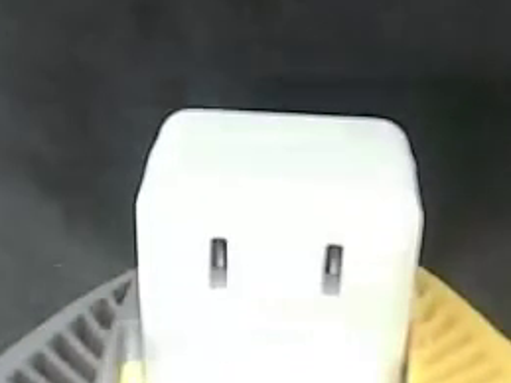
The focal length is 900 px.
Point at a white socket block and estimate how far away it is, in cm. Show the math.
Position in the image: (279, 222)
Opposite edges: (141, 312), (407, 324)
Span in the image = √((407 - 141)² + (324 - 312)²) = 266 px
Actual span ≈ 3.2 cm
Depth = focal length × actual span / span in the image = 900 × 3.2 / 266 = 10.8 cm
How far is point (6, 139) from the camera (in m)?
0.13
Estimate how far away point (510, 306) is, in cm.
12.9
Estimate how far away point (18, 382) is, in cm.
10.1
